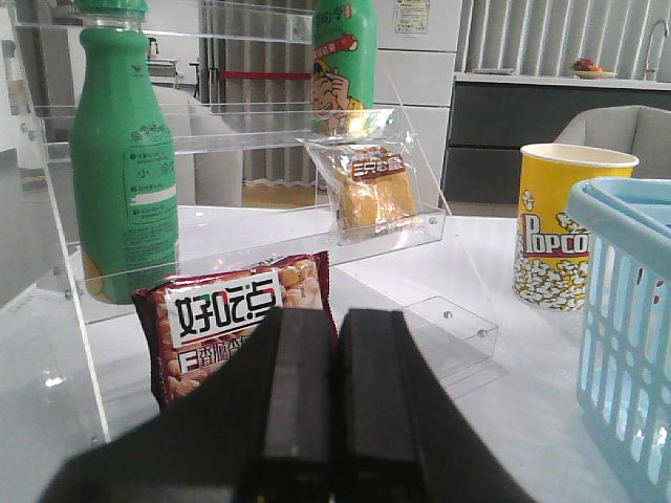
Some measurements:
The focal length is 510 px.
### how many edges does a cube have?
twelve edges

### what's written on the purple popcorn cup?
the cup is yellow and white, and the visible letters read "popco"

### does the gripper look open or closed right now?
it looks closed, with the two dark fingers right up against each other.

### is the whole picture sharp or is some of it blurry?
most of the scene looks sharp, but the dark gripper at the bottom is blurry.

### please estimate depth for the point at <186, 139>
0.423m

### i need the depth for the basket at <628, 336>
0.339m

